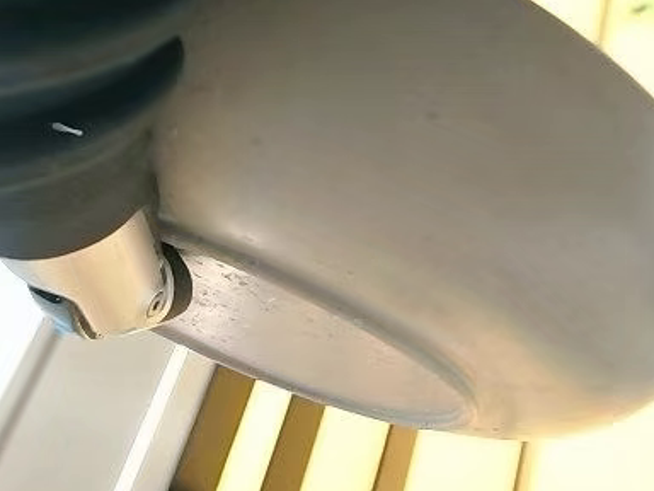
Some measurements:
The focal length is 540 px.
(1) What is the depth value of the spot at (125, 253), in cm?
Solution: ~9.0 cm
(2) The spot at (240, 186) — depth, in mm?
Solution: ~85 mm
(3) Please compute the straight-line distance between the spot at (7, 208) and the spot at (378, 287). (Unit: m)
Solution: ~0.058 m
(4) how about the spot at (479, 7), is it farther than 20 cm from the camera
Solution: No
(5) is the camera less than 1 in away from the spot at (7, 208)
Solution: No
